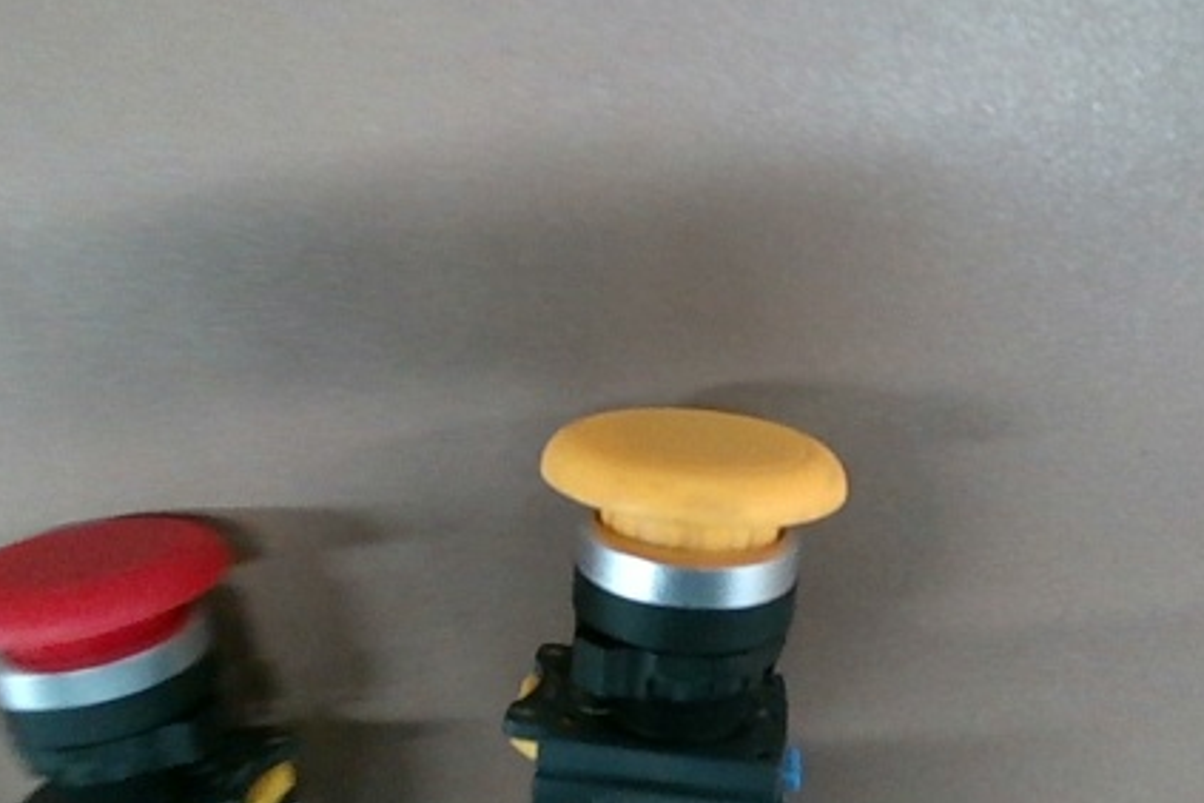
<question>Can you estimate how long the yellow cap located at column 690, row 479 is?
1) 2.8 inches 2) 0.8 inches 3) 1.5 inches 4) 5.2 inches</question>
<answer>3</answer>
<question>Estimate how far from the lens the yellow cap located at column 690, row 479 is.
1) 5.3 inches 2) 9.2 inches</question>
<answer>1</answer>
